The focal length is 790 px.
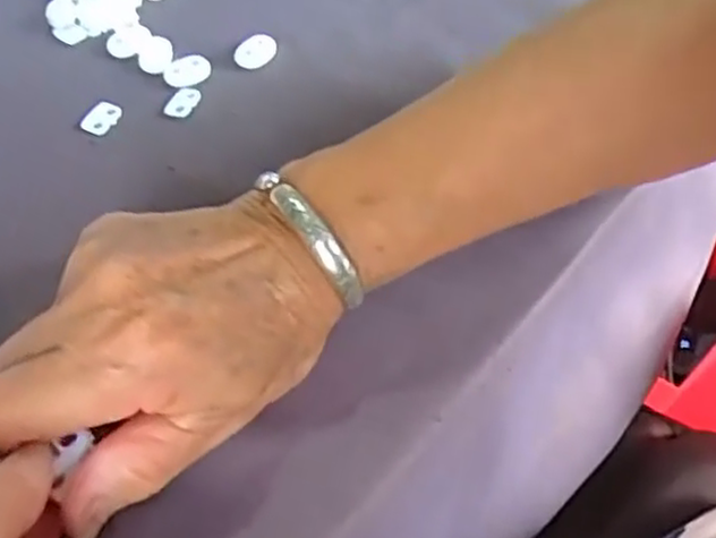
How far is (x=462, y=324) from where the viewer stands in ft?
0.98

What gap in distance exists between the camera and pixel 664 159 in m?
0.29

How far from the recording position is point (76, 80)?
0.37 m

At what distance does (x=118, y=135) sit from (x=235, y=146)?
0.173 feet

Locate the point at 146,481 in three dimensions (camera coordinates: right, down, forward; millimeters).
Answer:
(-61, 61, 226)

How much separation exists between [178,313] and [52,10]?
9.56 inches

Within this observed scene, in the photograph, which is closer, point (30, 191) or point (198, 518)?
point (198, 518)

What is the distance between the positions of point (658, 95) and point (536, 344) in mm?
104

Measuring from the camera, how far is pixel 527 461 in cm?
32.9

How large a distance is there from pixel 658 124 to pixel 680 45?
28mm

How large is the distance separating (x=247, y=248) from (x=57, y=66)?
7.26 inches

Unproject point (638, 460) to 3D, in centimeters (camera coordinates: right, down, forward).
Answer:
(13.9, 9.5, 39.2)

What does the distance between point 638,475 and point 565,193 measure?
0.18 m

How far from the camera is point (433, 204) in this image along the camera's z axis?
0.27 meters

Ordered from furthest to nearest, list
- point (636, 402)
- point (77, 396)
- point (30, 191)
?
point (636, 402) > point (30, 191) > point (77, 396)

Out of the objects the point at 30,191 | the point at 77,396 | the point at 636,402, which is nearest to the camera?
the point at 77,396

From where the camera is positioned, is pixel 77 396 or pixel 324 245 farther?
pixel 324 245

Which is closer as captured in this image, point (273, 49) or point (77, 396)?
point (77, 396)

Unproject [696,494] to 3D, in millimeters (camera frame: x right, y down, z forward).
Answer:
(146, 98, 342)

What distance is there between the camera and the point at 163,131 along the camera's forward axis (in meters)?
0.36

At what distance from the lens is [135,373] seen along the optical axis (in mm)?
221

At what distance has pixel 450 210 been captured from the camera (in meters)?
0.27

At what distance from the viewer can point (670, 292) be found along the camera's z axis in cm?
38.5
